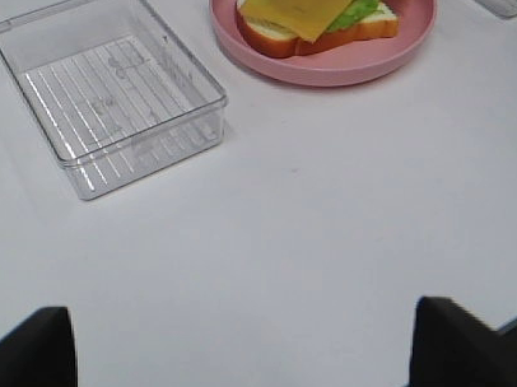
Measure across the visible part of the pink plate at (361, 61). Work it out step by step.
Actual size ≈ 20.5 cm
Opposite edges: (212, 12), (434, 12)
Size in pixels = 434 − 212 = 222 px
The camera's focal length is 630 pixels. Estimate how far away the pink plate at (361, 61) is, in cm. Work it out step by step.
Depth = focal length × actual size ÷ size in pixels = 630 × 20.5 ÷ 222 = 58.2 cm
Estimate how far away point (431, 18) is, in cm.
56.6
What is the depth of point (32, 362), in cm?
9.7
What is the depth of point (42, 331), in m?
0.104
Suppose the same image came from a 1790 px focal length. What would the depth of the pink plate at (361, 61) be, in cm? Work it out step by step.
Depth = focal length × actual size ÷ size in pixels = 1790 × 20.5 ÷ 222 = 165.3 cm
